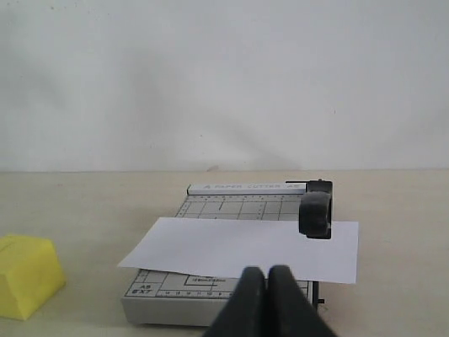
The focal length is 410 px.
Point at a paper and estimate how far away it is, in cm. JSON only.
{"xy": [203, 248], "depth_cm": 45.3}
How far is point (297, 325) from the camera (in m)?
0.08
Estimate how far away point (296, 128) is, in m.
0.68
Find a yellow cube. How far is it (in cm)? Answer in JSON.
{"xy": [32, 277], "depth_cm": 43.3}
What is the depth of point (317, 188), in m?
0.55
